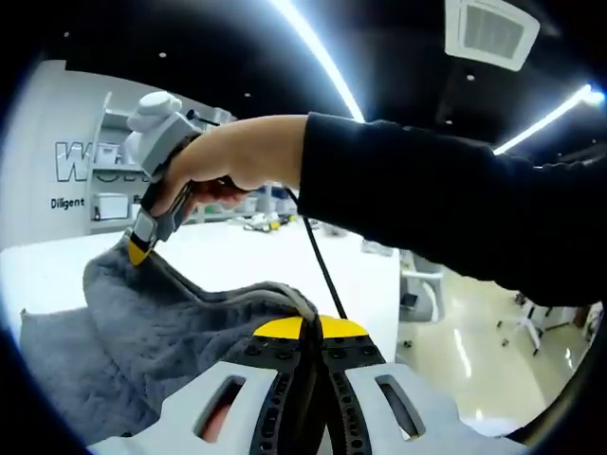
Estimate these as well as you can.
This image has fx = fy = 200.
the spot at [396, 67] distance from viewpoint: 1899 millimetres
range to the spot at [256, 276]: 414 millimetres
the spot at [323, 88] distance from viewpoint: 2749 millimetres
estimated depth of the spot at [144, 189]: 2034 millimetres
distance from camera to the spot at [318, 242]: 847 millimetres
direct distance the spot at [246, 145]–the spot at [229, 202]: 86 millimetres
